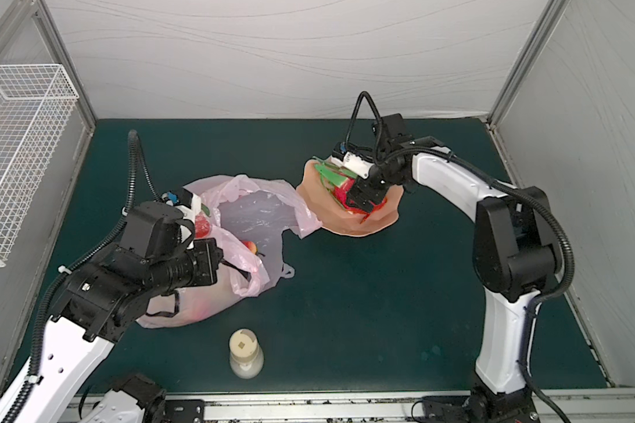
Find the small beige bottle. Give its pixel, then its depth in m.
(247, 358), 0.737 m
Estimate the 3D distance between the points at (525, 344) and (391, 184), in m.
0.37
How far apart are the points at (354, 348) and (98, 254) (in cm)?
54.5
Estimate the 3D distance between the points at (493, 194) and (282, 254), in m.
0.50
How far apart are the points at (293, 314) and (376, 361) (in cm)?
18.4
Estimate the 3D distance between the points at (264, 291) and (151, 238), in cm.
39.9
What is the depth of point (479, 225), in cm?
56.6
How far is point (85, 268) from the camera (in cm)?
49.2
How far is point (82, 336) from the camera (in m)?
0.45
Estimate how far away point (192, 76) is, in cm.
116.7
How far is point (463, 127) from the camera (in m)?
1.26
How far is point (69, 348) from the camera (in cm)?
44.1
